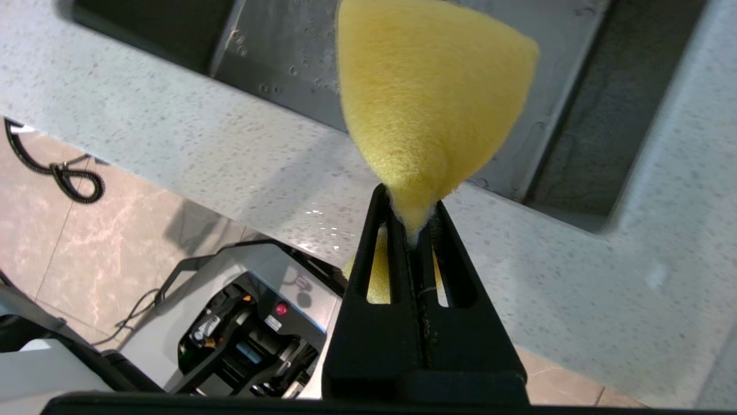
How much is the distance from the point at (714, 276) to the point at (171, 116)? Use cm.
44.7 cm
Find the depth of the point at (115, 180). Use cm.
132.0 cm
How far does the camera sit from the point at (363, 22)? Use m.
0.105 m
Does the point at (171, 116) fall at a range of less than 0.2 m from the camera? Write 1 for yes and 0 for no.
0
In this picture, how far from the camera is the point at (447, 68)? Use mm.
102 mm
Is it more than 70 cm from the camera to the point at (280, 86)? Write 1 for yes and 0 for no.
0
